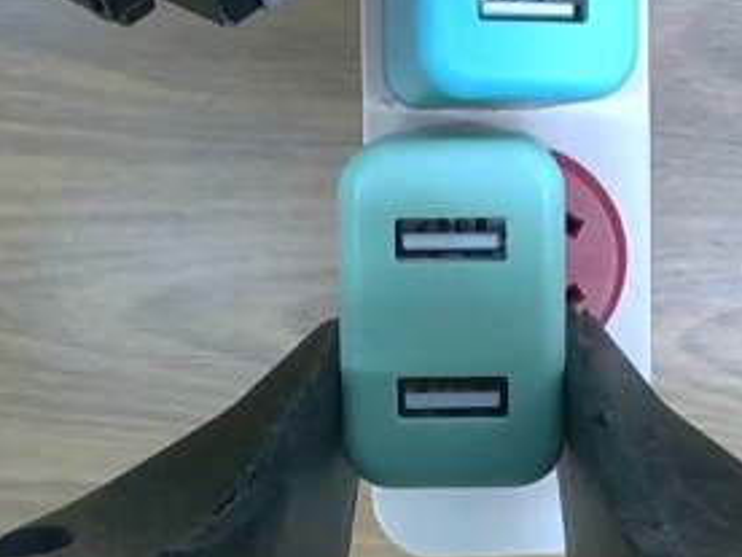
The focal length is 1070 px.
Q: Please state how far the dark green two-port USB plug near (x=452, y=308) has to travel left/right, up/down and forward/back, in directions relative to the camera, to get to the socket near (x=471, y=517). Answer in cm. Use signs: + is right and up and forward. Format: JSON
A: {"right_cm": 0.1, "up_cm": -3.9, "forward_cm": 4.7}
Q: Would you say the dark green two-port USB plug is wider than 1.5 centimetres? Format: JSON
A: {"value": true}
